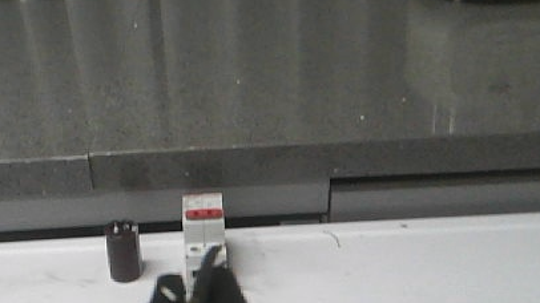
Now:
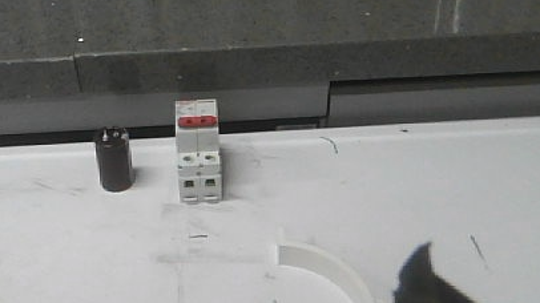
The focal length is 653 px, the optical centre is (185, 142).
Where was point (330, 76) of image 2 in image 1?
[330, 173]
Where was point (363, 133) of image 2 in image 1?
[364, 229]
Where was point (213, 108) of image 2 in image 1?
[219, 201]
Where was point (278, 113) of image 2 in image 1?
[282, 210]
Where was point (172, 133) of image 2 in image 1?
[179, 227]
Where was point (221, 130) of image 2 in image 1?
[227, 224]
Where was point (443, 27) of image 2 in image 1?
[436, 130]
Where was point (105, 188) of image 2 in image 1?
[115, 278]
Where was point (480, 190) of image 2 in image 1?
[481, 282]
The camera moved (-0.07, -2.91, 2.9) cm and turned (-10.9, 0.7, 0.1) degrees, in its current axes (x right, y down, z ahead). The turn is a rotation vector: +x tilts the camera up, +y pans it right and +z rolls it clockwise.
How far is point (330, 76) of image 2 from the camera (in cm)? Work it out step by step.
In image 1: (330, 173)
Lens distortion: small
With the camera's turn undone = (330, 173) rotated by (10.9, -0.7, -0.1) degrees = (323, 48)
Disparity in y = 48 - 76 = -28 px
Pixels from centre = 48 - 142 = -94 px
Depth = (focal length * move down - pixels from centre * move ahead) / disparity = (653 * (-2.91) - (-94) * 2.9) / (-28) = (-1900.23 - (-272.6)) / (-28) = -1627.63 / (-28) = 58.1 cm
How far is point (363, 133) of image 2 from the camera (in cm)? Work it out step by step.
In image 1: (364, 229)
Lens distortion: small
With the camera's turn undone = (364, 229) rotated by (10.9, -0.7, -0.1) degrees = (354, 104)
Disparity in y = 104 - 133 = -29 px
Pixels from centre = 104 - 142 = -38 px
Depth = (focal length * move down - pixels from centre * move ahead) / disparity = (653 * (-2.91) - (-38) * 2.9) / (-29) = (-1900.23 - (-110.2)) / (-29) = -1790.03 / (-29) = 61.7 cm
